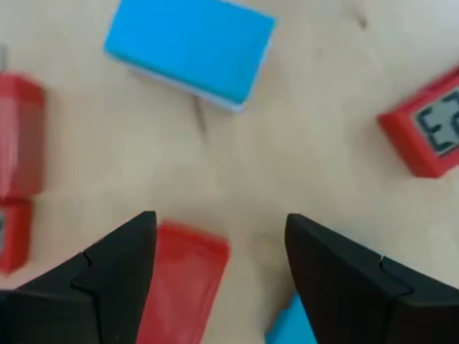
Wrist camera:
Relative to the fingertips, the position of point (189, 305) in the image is lower.
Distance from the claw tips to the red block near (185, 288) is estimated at 5.4 centimetres.
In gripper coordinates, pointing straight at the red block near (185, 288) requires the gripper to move down.
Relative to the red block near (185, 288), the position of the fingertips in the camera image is higher.
